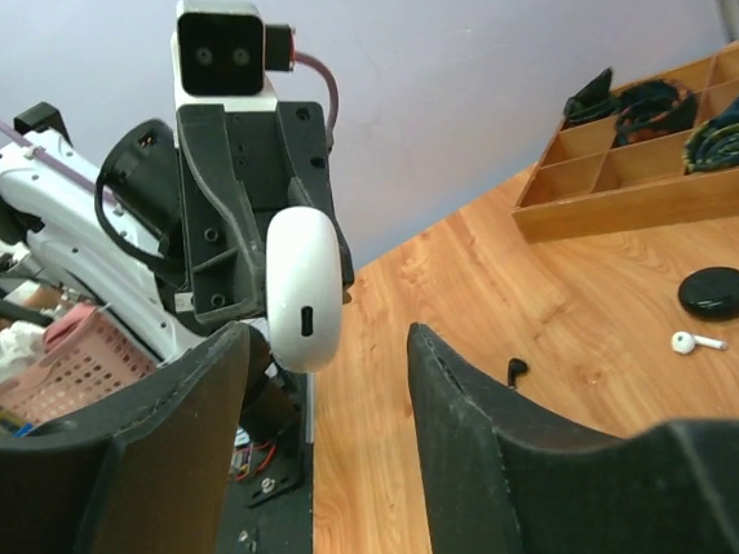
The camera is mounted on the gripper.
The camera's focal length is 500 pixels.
1. Say the depth of the spot at column 616, row 328. (in cm) Leave out the unit.
43.8
2. nearer the camera? the black earbud at column 516, row 371 or the black case at column 715, row 292
black case
3. depth of the spot at column 51, row 142
(in cm) Leave out the unit.
40.1
4. How far into the scene is the white earbud at column 697, row 341, counting from the camera (cm)? Leave out the unit.
38.2
